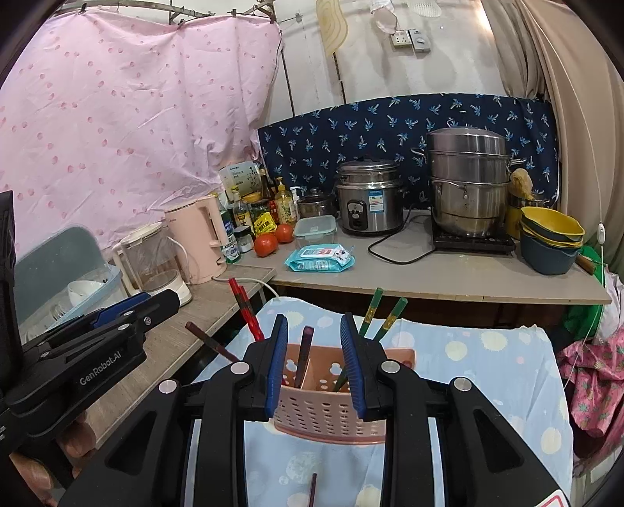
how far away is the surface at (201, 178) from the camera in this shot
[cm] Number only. 89.1
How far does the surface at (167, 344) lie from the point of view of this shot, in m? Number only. 0.446
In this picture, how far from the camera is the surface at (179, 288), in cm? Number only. 61.7
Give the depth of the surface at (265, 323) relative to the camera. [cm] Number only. 54.6
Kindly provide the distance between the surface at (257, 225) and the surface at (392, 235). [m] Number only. 0.562
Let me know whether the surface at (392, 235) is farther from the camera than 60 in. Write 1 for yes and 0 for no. 0
